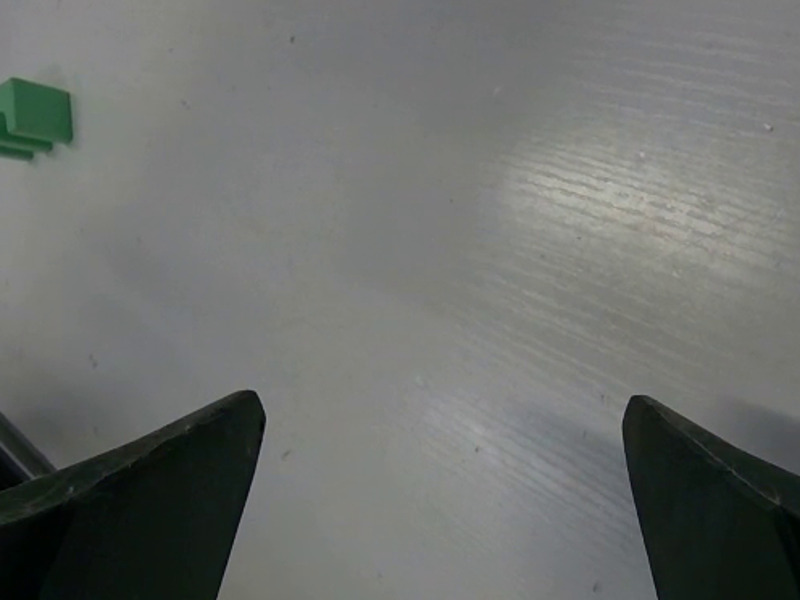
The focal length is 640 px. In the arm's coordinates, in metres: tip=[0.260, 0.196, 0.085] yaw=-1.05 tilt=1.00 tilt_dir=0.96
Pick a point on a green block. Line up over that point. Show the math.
Green block: pixel (21, 118)
Going straight down, the gripper lands at: (565, 386)
Offset right in the picture ≈ -0.308 m
Offset up in the picture ≈ 0.134 m
Picture right, in the arm's axes = (cos(yaw), sin(yaw)) = (cos(-1.05), sin(-1.05)) = (0.498, -0.867)
Picture up, in the arm's axes = (-sin(yaw), cos(yaw)) = (0.867, 0.498)
Move = offset right × picture right + offset up × picture up = -0.308 × (0.498, -0.867) + 0.134 × (0.867, 0.498) = (-0.037, 0.334) m
New position = tip + move = (0.260, 0.196) + (-0.037, 0.334) = (0.223, 0.530) m
Distance to move = √((-0.037)² + 0.334²) = 0.336 m
Lined up already (within 0.02 m)? 0.336 ≥ 0.02, so no
